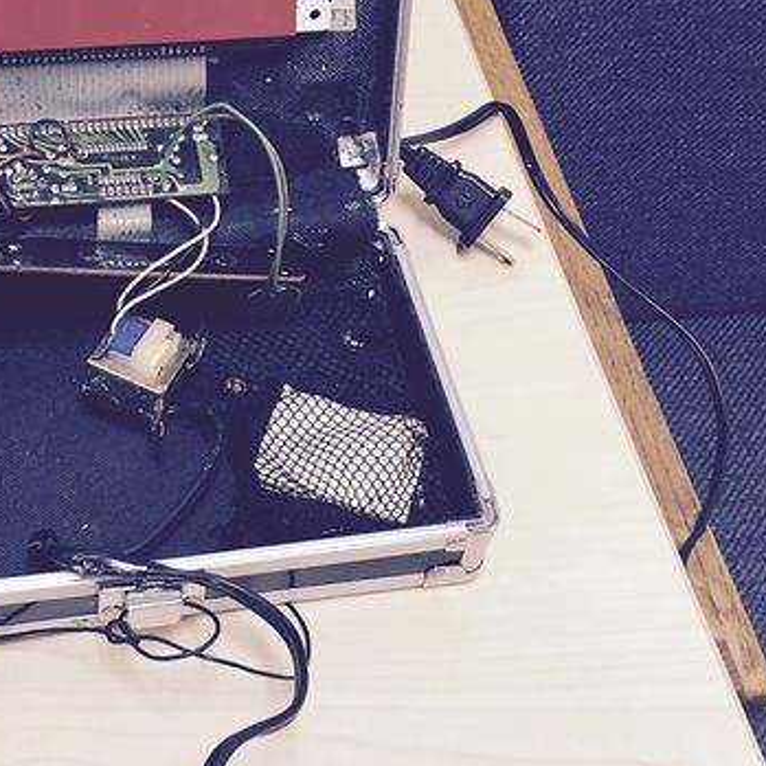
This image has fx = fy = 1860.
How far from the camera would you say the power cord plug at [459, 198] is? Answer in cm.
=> about 56 cm
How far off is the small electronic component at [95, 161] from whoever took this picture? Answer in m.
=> about 0.51 m
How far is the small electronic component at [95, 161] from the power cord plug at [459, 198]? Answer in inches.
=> about 5 in
